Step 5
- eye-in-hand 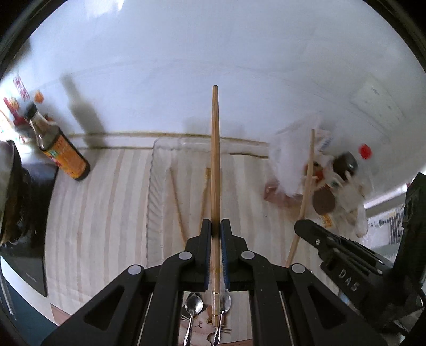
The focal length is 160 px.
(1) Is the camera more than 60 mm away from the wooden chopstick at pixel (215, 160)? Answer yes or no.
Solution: yes
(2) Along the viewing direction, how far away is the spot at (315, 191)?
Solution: 288 mm.
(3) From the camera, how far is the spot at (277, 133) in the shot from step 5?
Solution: I'd estimate 355 mm.
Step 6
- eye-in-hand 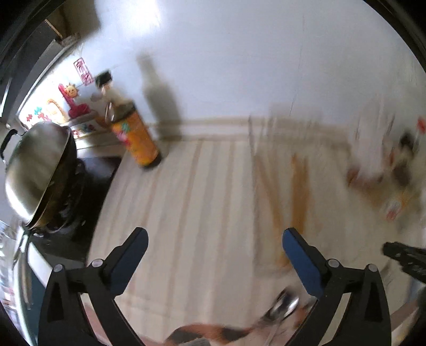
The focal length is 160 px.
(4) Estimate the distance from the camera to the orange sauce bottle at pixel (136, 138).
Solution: Looks like 285 mm.
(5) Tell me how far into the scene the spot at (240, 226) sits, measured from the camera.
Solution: That's 281 mm.
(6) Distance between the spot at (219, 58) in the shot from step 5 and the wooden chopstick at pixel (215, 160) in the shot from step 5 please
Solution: 173 mm
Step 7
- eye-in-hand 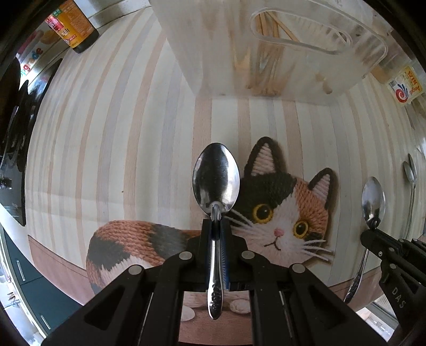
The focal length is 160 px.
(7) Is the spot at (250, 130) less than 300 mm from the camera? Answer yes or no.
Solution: yes
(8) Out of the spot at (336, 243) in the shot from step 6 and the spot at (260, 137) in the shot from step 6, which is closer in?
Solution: The spot at (336, 243) in the shot from step 6 is closer to the camera.
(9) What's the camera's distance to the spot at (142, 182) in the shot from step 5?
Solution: Its depth is about 347 mm.
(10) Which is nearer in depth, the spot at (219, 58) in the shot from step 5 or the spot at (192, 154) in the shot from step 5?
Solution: Closer: the spot at (219, 58) in the shot from step 5
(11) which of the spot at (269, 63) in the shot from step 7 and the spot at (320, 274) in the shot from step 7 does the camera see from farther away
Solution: I think the spot at (320, 274) in the shot from step 7.
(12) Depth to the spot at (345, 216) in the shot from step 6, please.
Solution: About 253 mm from the camera.
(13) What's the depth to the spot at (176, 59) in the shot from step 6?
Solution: The depth is 236 mm.
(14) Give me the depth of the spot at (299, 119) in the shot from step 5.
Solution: Looks like 299 mm.
